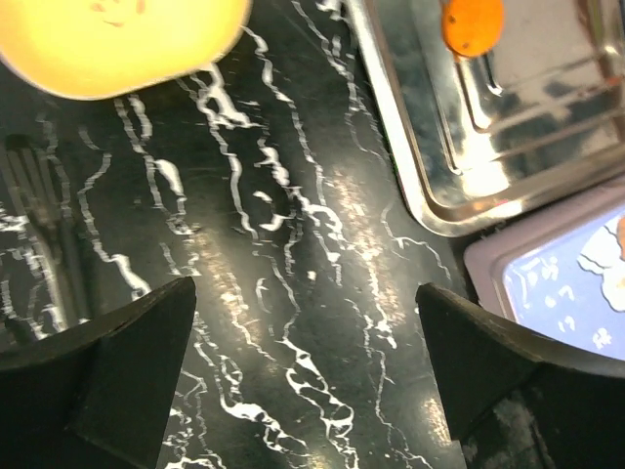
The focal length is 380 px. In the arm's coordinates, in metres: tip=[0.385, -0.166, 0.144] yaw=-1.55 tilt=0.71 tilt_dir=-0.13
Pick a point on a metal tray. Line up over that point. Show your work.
Metal tray: pixel (498, 134)
Going straight down, the gripper lands at: (288, 235)
Gap right in the picture ≈ 0.155 m
Gap up in the picture ≈ 0.076 m
Picture right, in the arm's axes = (cos(yaw), sin(yaw)) = (cos(-1.55), sin(-1.55)) = (0.021, -1.000)
Picture up, in the arm's axes = (-sin(yaw), cos(yaw)) = (1.000, 0.021)
Move = gap right × picture right + gap up × picture up = 0.155 × (0.021, -1.000) + 0.076 × (1.000, 0.021) = (0.079, -0.153) m
Target = tip + move = (0.385, -0.166) + (0.079, -0.153) = (0.464, -0.319) m
Length of the move = √(0.079² + (-0.153)²) = 0.172 m
Lined up to begin with (within 0.02 m)? 0.172 ≥ 0.02, so no
